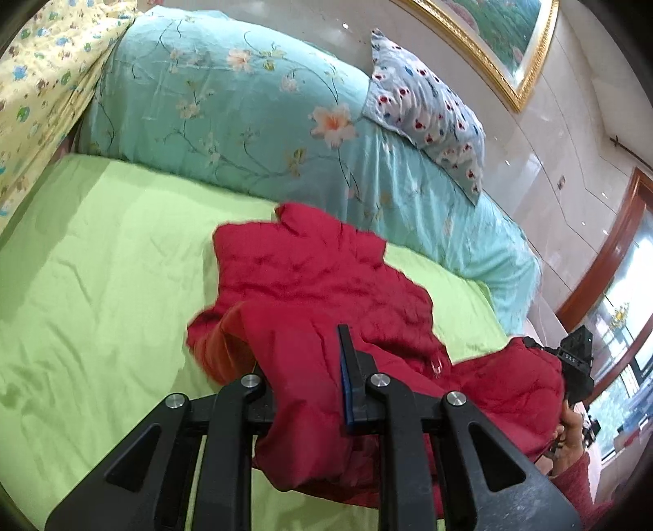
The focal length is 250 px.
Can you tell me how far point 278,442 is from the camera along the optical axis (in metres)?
0.068

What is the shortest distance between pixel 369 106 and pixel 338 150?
0.410 ft

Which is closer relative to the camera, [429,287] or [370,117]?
[370,117]

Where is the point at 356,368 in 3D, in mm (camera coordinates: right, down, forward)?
(16, 39, 91)

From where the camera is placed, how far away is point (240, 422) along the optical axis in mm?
61

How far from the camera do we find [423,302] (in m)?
0.498

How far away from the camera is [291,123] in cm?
44.6

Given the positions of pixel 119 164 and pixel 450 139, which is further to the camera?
pixel 450 139

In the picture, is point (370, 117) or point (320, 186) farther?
point (320, 186)

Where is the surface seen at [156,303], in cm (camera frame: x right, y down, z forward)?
(-21.3, 4.8, 28.9)

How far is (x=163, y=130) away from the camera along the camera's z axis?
15.31 inches

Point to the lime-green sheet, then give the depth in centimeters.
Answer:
[102, 286], 25.0 centimeters

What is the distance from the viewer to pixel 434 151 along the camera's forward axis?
2.006 feet

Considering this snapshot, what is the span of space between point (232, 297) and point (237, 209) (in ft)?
0.832

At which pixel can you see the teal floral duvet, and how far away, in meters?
(245, 102), 0.397 meters

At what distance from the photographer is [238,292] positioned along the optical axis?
31.2 centimetres

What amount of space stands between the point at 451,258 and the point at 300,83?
2.483 ft

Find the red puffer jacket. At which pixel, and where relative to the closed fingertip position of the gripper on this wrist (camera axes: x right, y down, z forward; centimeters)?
(326, 294), offset (1.7, 0.4, 22.4)

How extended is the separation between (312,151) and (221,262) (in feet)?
1.042

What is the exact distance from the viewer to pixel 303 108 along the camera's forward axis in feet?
1.416
